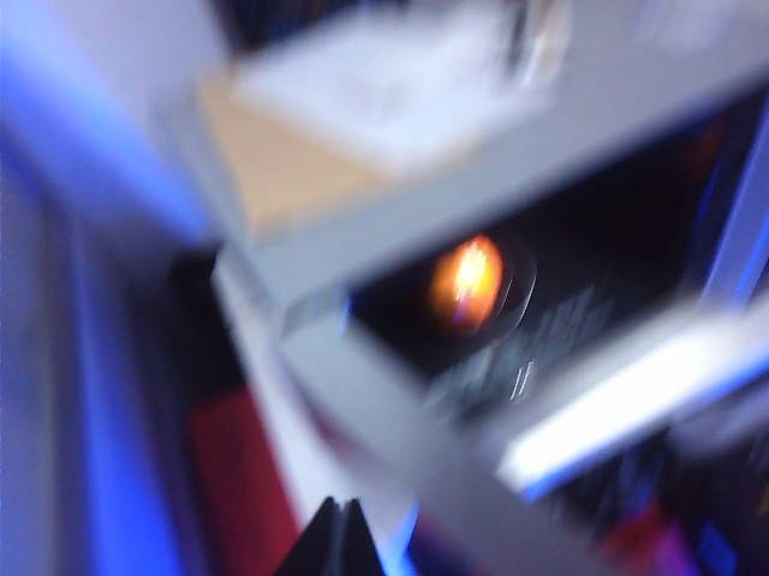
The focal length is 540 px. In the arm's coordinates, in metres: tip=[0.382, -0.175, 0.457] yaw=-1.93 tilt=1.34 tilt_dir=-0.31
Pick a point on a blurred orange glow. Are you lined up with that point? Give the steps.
Blurred orange glow: pixel (465, 282)
Where the gripper would land if lowered vertically: below the image
Error right in the image ~ 0.022 m
Error up in the image ~ 0.313 m
Image right, in the arm's axes = (cos(yaw), sin(yaw)) = (cos(-1.93), sin(-1.93)) = (-0.352, -0.936)
Image up, in the arm's axes = (-sin(yaw), cos(yaw)) = (0.936, -0.352)
Move = error right * image right + error up * image up = 0.022 * (-0.352, -0.936) + 0.313 * (0.936, -0.352) = (0.285, -0.131) m
Goal = tip + move = (0.382, -0.175) + (0.285, -0.131) = (0.667, -0.306) m
Distance to move = sqrt(0.285**2 + (-0.131)**2) = 0.314 m
Lined up (within 0.02 m)? 0.314 >= 0.02, so no
